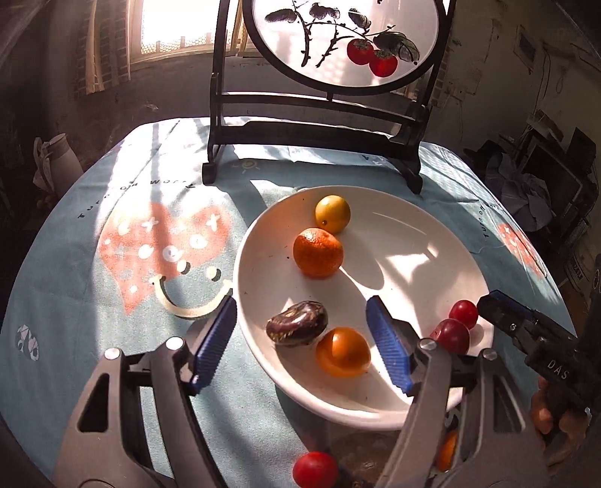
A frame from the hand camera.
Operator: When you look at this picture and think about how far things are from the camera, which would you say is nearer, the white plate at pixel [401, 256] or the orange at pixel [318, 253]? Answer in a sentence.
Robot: Looking at the white plate at pixel [401, 256] and the orange at pixel [318, 253], the camera sits closer to the orange.
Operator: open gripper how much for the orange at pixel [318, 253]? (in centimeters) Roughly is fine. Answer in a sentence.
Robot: The orange at pixel [318, 253] is roughly 4cm across.
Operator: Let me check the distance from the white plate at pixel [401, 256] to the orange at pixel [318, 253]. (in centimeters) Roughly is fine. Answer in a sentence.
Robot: The 3D distance between the white plate at pixel [401, 256] and the orange at pixel [318, 253] comes to 11cm.
